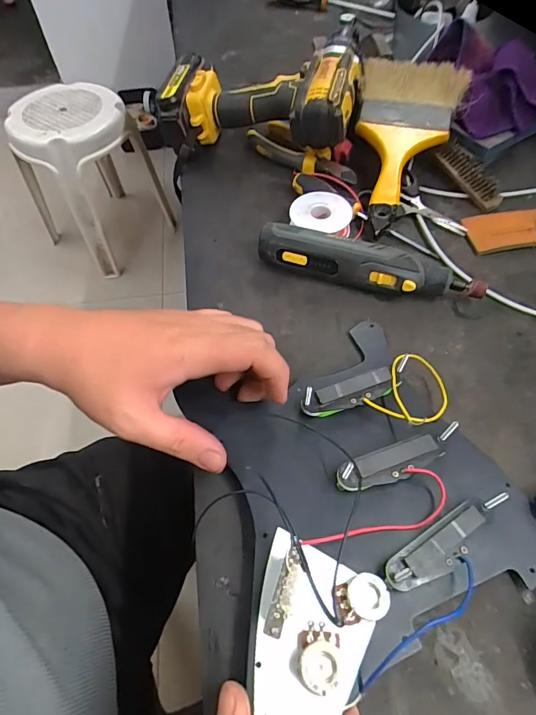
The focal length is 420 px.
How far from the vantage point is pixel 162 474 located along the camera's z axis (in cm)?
51.6

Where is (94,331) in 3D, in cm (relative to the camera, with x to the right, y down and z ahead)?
(-11.8, -1.8, 28.7)

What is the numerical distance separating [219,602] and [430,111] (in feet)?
1.670

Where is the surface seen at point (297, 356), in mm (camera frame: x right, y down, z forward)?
(25, -1, 354)

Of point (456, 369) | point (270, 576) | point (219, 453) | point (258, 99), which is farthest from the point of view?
point (258, 99)

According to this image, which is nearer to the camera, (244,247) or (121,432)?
(121,432)

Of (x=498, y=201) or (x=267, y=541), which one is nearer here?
(x=267, y=541)

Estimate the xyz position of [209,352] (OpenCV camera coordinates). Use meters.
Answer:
(-0.037, -0.003, 0.264)

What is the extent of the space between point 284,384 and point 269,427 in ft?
0.123

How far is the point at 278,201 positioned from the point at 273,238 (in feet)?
0.327

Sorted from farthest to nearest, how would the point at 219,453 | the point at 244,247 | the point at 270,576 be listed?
1. the point at 244,247
2. the point at 219,453
3. the point at 270,576

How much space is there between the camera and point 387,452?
0.278 m

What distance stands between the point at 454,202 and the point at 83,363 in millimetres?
416

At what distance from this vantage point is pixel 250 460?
290 millimetres

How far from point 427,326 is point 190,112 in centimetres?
34.0

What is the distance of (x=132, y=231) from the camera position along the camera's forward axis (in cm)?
170.6

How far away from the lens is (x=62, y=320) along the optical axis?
0.959 ft

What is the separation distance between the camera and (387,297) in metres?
0.383

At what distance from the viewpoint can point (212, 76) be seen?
479mm

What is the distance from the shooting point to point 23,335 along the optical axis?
0.281 m

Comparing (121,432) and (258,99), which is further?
(258,99)

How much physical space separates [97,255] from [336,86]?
120.0 centimetres

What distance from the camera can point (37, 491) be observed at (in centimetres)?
45.6
